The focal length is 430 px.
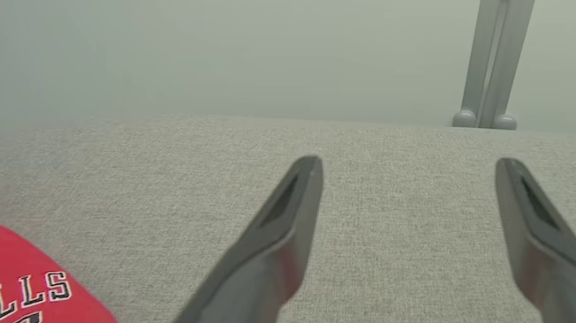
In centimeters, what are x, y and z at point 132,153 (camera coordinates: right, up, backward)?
(-11.9, 0.7, -37.7)

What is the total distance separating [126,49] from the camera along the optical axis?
731 millimetres

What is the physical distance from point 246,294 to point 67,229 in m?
0.266

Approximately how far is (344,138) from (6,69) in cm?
64.8

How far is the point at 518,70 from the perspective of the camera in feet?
2.033

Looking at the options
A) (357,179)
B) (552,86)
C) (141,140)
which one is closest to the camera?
(357,179)

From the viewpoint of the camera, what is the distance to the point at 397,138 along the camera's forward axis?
378mm

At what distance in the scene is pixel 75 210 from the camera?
0.320 m

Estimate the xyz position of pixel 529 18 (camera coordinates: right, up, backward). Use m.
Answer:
(0.354, 0.216, -0.572)

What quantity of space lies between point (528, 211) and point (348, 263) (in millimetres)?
182

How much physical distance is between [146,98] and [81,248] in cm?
52.1

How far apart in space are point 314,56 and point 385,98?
0.435 feet

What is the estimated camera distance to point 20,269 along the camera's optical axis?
0.265 meters

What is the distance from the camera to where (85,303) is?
238 mm

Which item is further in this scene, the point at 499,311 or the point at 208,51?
the point at 208,51

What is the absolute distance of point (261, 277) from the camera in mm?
76

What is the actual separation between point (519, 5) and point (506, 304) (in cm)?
51.5

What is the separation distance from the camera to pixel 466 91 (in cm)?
66.3

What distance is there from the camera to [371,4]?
0.617 m

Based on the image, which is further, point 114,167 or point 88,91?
point 88,91

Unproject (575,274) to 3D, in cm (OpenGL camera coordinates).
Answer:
(4.9, -2.0, -6.5)

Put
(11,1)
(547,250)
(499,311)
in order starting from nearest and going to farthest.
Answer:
(547,250), (499,311), (11,1)
